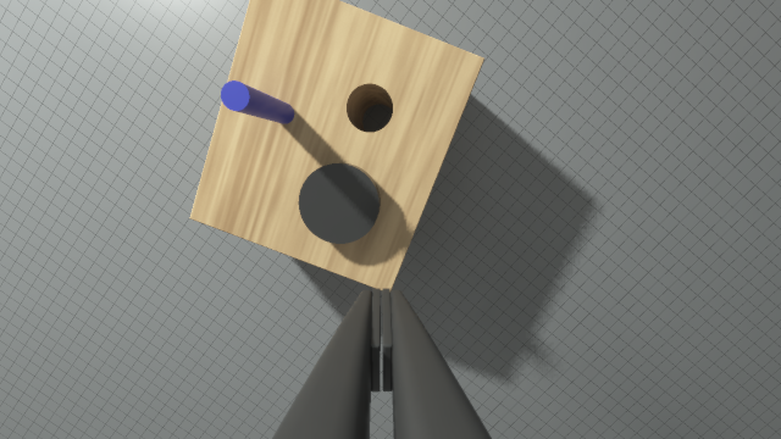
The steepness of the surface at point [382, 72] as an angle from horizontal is 0°.
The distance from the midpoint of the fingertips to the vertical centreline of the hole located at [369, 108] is 0.077 m.
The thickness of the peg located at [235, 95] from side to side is 0.012 m.
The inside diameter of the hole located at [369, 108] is 0.026 m.
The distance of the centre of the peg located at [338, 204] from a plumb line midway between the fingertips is 0.037 m.
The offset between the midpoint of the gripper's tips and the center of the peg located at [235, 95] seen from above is 0.096 m.
